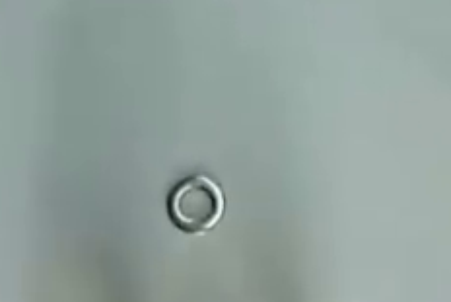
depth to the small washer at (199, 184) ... 135mm.
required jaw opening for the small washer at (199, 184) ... 18mm.
